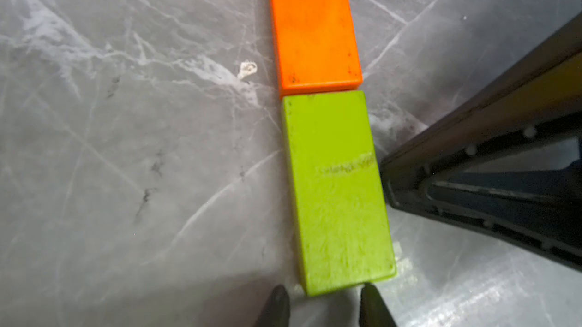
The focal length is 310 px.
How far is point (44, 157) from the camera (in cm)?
9.7
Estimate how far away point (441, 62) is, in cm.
13.4
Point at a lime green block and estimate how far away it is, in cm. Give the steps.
Location: (346, 253)
Edge pixels: (293, 197), (380, 182)
Apparent span = sqrt((380 - 293)^2 + (197 - 182)^2) = 88 px
True span ≈ 2.8 cm
Distance from the camera = focal length * true span / apparent span = 310 * 2.8 / 88 = 9.9 cm
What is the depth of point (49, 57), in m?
0.10
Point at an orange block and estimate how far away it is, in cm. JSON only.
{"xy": [315, 45], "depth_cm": 10.9}
